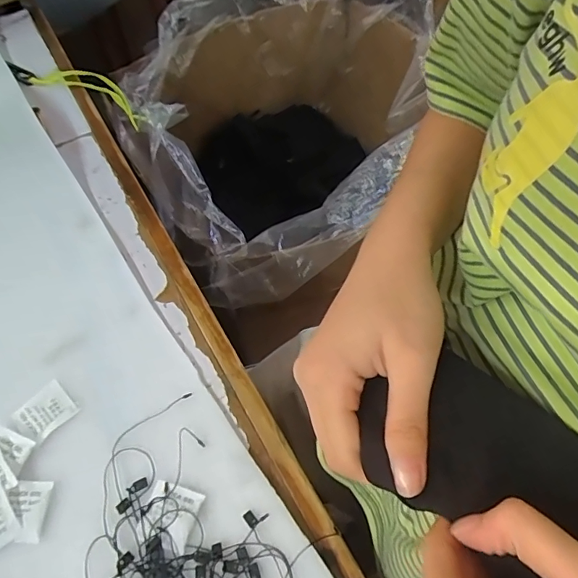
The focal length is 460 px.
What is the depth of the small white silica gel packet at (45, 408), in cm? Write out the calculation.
Edges: (18, 432), (66, 392)
Actual span: about 5.1 cm
Apparent span = sqrt((66 - 18)^2 + (432 - 392)^2) = 62 px
Distance from the camera = focal length * actual span / apparent span = 460 * 5.1 / 62 = 37.8 cm
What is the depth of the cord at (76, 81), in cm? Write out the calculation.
Edges: (29, 78), (139, 127)
Actual span: about 16.6 cm
Apparent span = sqrt((139 - 29)^2 + (127 - 78)^2) = 120 px
Distance from the camera = focal length * actual span / apparent span = 460 * 16.6 / 120 = 63.6 cm
